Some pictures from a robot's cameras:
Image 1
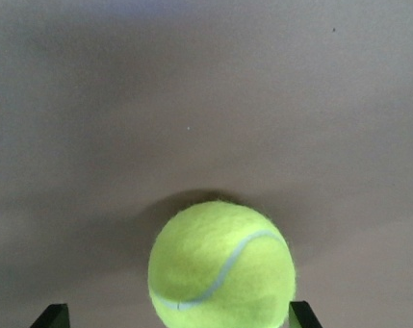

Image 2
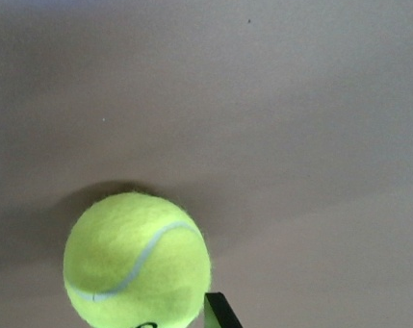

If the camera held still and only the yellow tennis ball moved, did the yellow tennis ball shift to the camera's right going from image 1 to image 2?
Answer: No
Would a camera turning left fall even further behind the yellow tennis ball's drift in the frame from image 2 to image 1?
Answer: Yes
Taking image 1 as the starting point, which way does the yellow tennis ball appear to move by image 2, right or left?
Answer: Left
